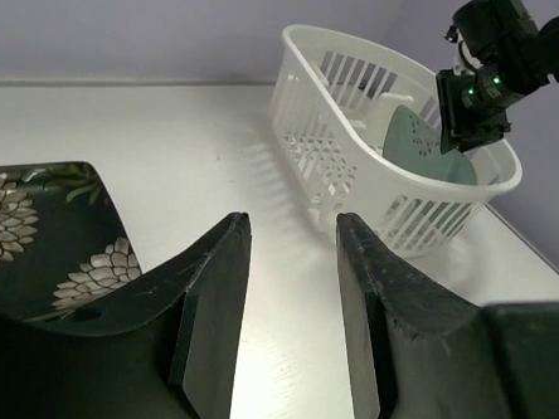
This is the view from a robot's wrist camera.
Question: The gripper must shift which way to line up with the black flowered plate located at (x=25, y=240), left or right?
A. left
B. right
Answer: A

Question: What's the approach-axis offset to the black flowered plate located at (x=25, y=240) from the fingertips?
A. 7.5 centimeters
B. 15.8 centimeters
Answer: B

